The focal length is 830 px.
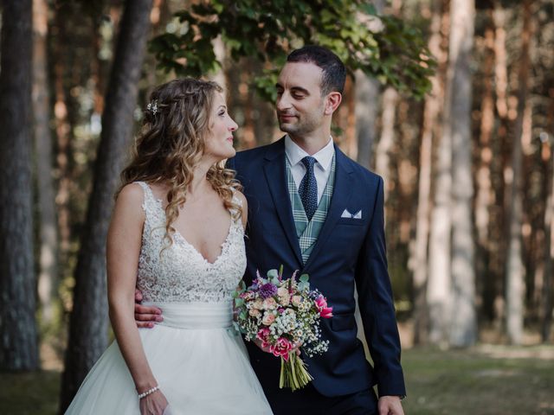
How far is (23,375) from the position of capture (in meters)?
10.5

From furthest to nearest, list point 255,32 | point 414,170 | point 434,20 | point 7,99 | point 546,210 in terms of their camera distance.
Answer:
point 414,170, point 546,210, point 434,20, point 7,99, point 255,32

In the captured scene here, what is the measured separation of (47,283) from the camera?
746 inches

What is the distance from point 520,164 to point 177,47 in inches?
642

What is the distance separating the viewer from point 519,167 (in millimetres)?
20953

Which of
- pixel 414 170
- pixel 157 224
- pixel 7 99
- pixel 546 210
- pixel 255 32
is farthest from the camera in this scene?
pixel 414 170

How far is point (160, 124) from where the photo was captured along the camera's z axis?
12.4ft

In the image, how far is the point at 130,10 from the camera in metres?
7.35

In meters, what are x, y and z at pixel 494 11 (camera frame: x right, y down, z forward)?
(6.39, -5.76, 24.48)

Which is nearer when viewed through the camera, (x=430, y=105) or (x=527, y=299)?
(x=430, y=105)

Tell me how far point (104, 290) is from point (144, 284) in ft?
14.3

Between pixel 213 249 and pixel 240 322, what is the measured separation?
35 centimetres

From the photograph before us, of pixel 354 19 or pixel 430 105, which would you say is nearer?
pixel 354 19

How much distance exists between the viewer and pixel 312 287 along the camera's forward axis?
3.83 m

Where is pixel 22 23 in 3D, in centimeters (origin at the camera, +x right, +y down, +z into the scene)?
(-301, -218, 989)

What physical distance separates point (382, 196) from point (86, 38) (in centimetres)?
2249

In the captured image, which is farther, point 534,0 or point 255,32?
point 534,0

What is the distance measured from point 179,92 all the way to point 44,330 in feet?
52.2

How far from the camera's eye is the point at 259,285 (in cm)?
358

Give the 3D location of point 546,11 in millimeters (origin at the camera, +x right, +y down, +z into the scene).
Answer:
(7429, -5402, 22969)

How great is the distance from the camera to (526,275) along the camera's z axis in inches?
1437

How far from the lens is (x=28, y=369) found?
10828mm

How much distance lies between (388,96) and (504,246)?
9.71 m
